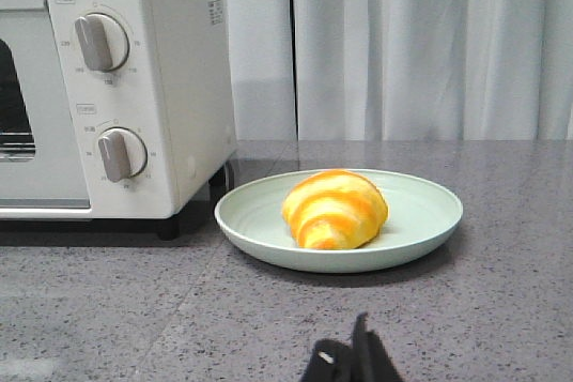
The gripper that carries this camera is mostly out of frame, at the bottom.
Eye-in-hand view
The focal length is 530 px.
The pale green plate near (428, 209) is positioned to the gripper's right.
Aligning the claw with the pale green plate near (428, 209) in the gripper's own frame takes 72 millimetres right and 70 millimetres down.
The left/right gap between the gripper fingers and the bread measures 8 millimetres left.
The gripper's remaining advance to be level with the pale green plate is 340 millimetres.
